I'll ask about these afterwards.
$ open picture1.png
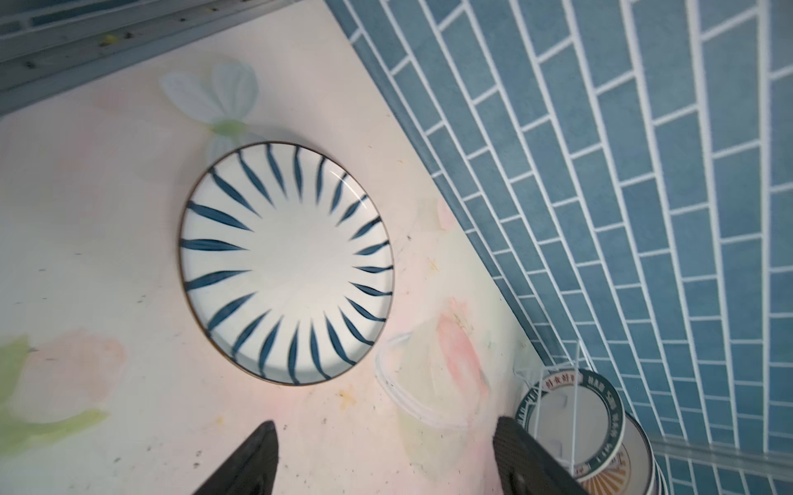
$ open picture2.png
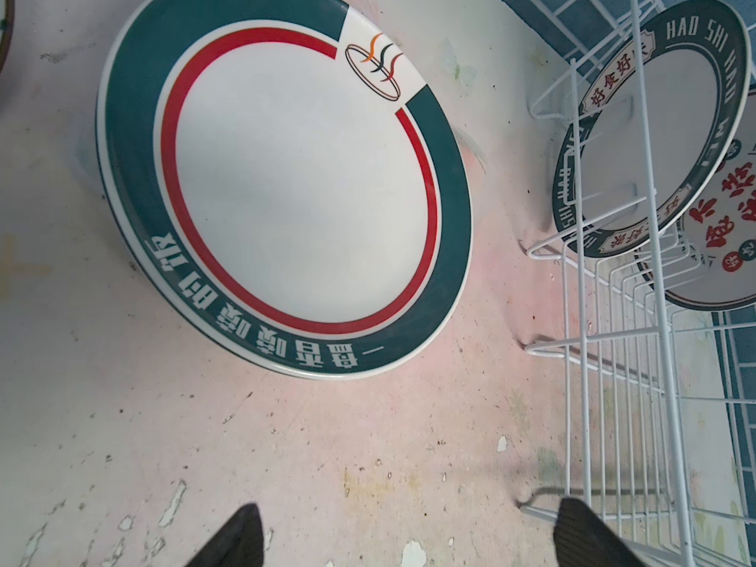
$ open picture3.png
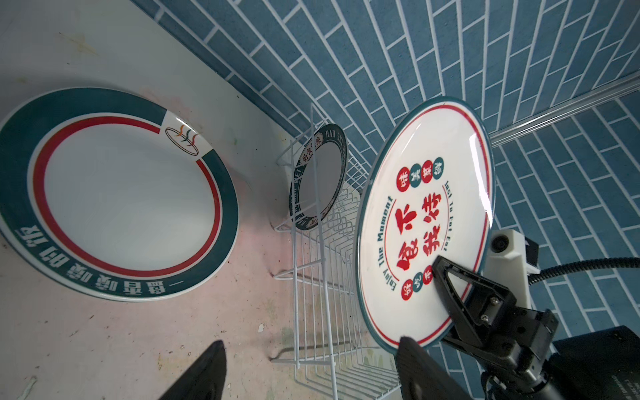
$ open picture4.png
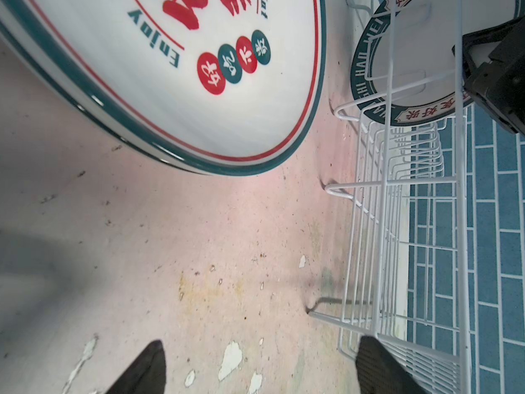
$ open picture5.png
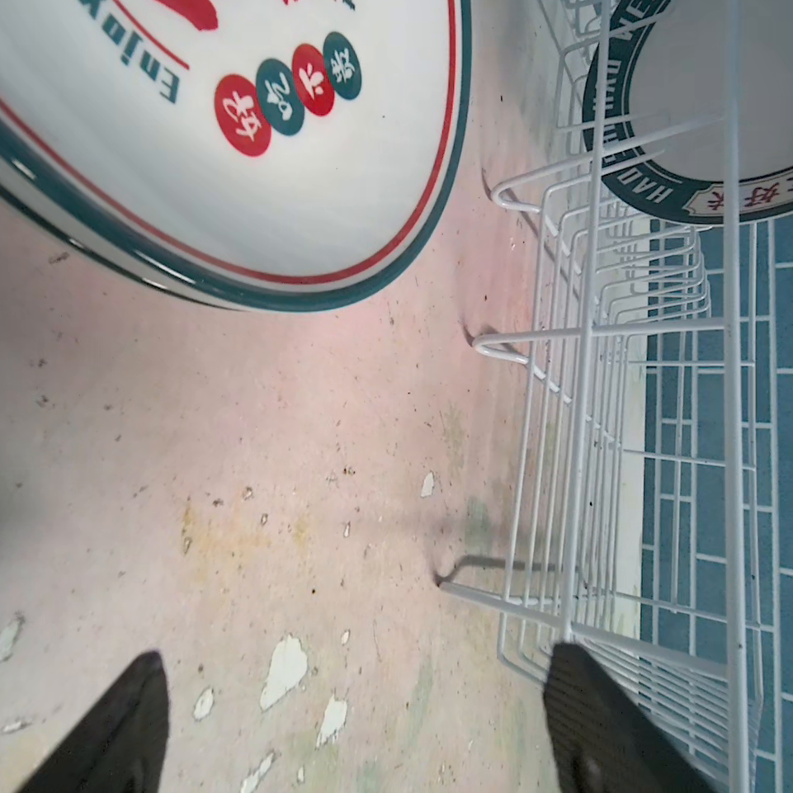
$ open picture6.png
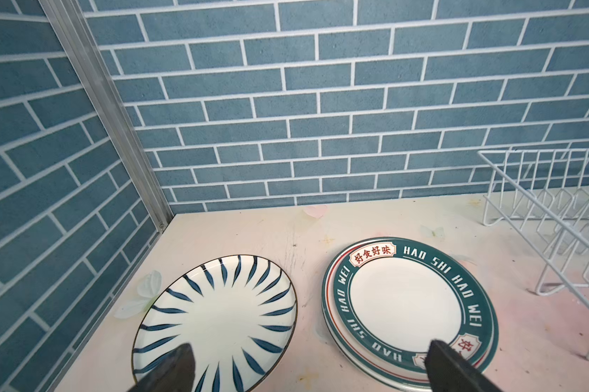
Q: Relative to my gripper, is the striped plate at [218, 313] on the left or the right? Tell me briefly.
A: Left, judging by the image.
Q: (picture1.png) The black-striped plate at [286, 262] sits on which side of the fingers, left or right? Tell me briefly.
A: From what I can see, left.
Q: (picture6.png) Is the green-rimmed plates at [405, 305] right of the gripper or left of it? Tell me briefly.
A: Pretty sure it's right.
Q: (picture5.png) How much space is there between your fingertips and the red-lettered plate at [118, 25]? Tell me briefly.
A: My estimate: 4.9 in.
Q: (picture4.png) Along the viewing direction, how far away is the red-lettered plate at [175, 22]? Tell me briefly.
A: It's roughly 4.8 in from the lens.
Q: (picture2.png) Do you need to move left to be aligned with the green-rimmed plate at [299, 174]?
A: Yep.
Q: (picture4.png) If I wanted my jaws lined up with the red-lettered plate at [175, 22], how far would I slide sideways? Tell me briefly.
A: About 1.4 in to the left, I think.
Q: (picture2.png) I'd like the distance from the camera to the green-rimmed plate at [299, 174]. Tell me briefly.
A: 8.7 in, roughly.
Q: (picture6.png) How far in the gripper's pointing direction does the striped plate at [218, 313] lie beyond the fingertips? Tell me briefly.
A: About 7.1 in along the axis.
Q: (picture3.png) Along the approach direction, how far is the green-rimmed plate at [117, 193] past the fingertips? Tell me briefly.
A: 6.0 in more.
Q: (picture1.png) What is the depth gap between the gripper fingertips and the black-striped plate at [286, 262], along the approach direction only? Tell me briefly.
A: 6.7 in from the fingertips.
